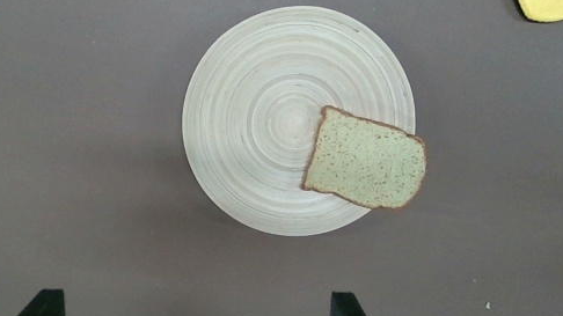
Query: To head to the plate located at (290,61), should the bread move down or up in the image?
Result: up
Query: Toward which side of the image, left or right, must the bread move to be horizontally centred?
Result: left
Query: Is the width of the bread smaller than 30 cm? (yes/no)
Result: yes
